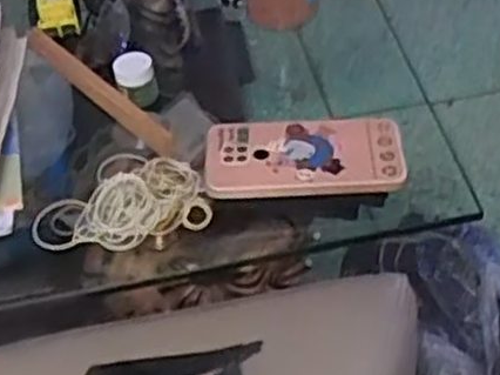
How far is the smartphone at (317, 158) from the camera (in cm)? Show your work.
Edges: (203, 164), (405, 155)
Actual size parallel to the image plane: about 16.9 cm
Size in the image = sqrt((405 - 203)^2 + (164 - 155)^2) = 202 px
Focal length: about 850 px
Distance = focal length * actual size / size in the image = 850 * 16.9 / 202 = 71.1 cm
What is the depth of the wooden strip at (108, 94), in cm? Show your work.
Edges: (28, 35), (176, 151)
Actual size parallel to the image plane: about 18.0 cm
Size in the image = sqrt((176 - 28)^2 + (151 - 35)^2) = 188 px
Distance = focal length * actual size / size in the image = 850 * 18.0 / 188 = 81.4 cm
